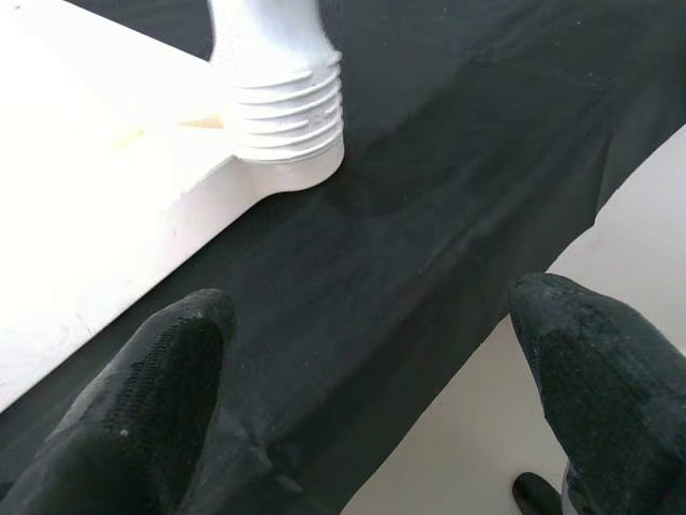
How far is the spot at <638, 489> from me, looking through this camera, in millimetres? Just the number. 60
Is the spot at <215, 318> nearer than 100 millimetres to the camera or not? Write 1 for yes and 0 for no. 1
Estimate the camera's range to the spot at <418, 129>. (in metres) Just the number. 0.251
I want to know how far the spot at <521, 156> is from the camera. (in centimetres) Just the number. 23.0
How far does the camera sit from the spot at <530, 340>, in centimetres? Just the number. 8.8
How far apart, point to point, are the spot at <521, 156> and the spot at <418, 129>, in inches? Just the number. 2.3
